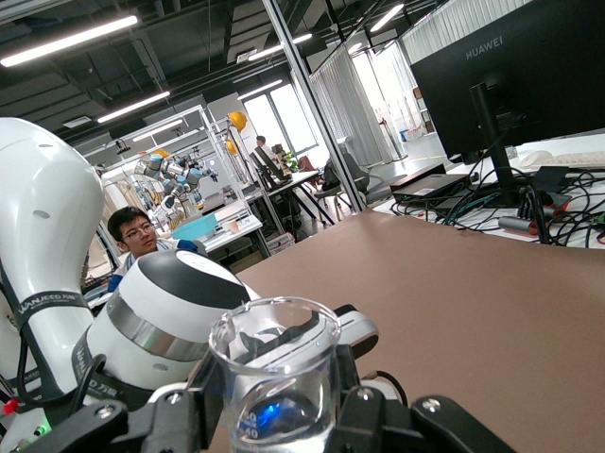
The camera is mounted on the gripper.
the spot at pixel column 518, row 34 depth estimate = 84cm
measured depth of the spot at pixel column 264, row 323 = 17cm
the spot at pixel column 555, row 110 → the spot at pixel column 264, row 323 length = 97cm
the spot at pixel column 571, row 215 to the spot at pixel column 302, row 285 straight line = 67cm
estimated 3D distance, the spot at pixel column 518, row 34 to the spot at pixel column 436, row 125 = 38cm
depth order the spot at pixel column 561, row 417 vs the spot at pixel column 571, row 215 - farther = the spot at pixel column 571, row 215
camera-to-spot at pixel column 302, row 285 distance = 106cm
